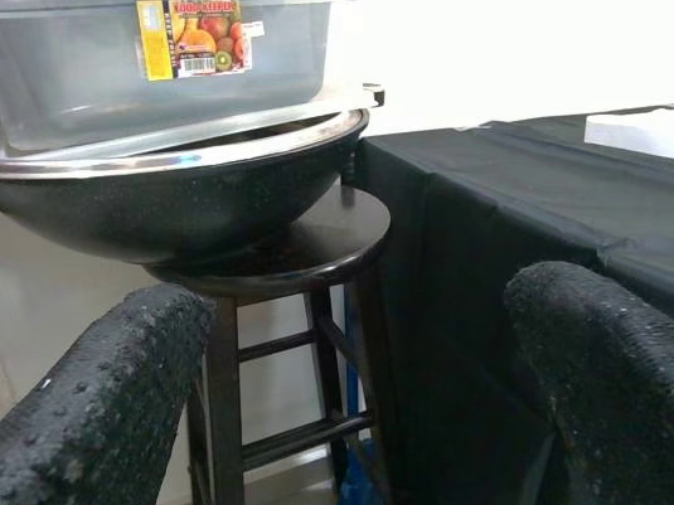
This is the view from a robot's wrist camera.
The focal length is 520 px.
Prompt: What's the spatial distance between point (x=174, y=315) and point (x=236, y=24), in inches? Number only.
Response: 14.6

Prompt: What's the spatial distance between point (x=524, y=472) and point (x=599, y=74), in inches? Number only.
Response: 28.8

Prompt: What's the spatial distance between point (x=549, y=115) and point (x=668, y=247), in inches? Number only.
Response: 23.9

